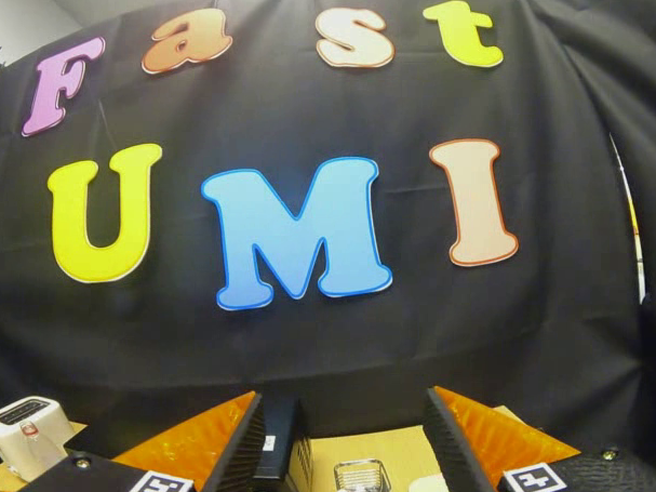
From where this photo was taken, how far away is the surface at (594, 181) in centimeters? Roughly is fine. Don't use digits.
Sixty-one centimetres
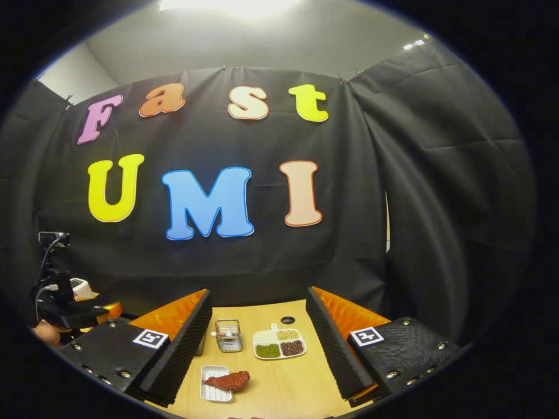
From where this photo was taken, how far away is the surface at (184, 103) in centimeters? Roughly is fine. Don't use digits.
Sixty-two centimetres
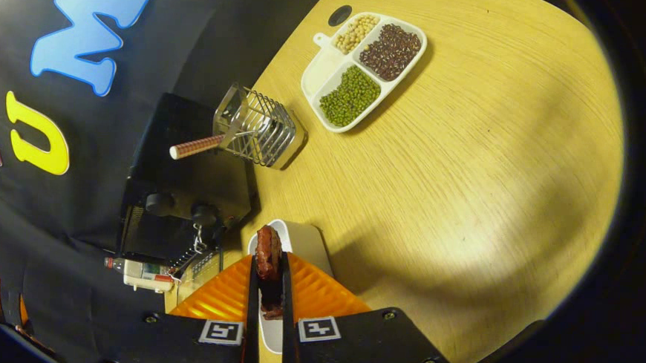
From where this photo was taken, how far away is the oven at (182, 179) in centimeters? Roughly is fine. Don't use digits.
Twenty-five centimetres
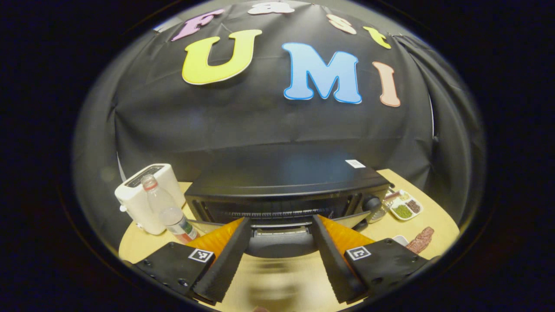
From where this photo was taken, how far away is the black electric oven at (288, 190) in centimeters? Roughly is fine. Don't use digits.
Eighteen centimetres
